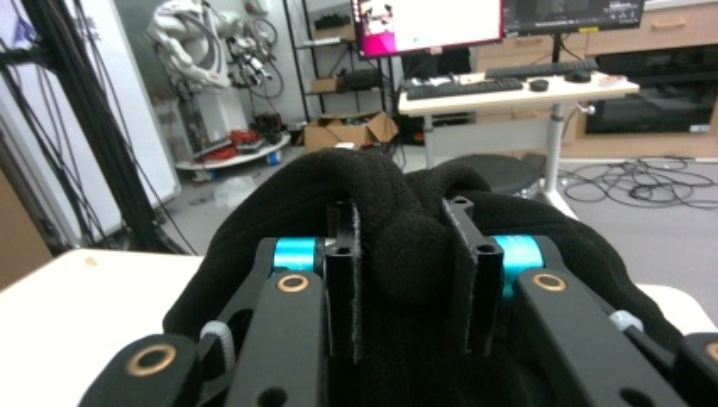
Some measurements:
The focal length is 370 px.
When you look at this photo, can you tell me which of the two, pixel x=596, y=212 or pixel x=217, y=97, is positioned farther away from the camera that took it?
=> pixel x=217, y=97
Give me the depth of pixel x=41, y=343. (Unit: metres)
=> 0.46
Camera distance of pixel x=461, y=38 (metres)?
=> 1.53
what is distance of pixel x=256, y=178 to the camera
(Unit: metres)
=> 2.70
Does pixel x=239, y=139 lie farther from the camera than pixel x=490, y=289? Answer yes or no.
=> Yes.
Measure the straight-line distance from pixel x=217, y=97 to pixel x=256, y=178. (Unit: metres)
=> 0.73
